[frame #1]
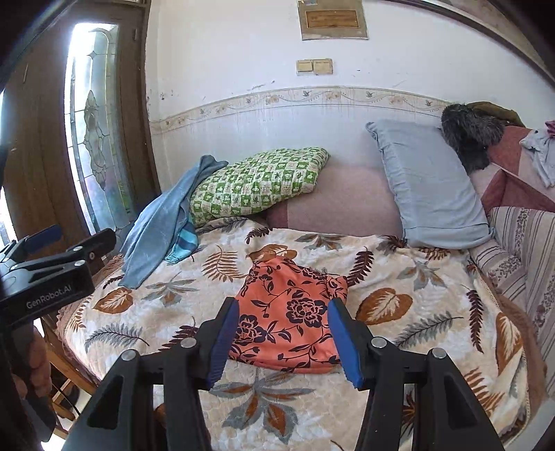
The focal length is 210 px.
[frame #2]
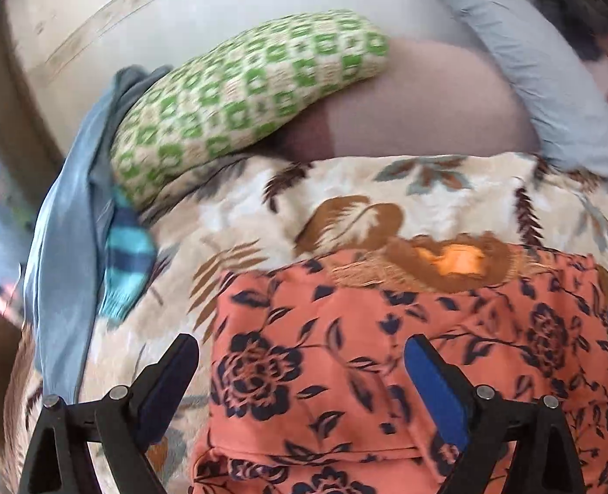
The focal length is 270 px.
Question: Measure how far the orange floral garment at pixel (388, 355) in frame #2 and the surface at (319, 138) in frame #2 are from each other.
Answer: 38.8 cm

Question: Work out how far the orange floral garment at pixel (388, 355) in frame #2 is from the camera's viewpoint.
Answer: 19.2 cm

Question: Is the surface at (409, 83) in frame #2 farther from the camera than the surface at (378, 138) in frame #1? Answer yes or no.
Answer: no

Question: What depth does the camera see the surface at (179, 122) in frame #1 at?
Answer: 106.8 cm

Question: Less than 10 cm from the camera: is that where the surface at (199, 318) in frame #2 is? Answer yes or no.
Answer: no

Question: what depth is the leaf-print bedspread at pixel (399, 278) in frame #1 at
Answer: 52.7 cm

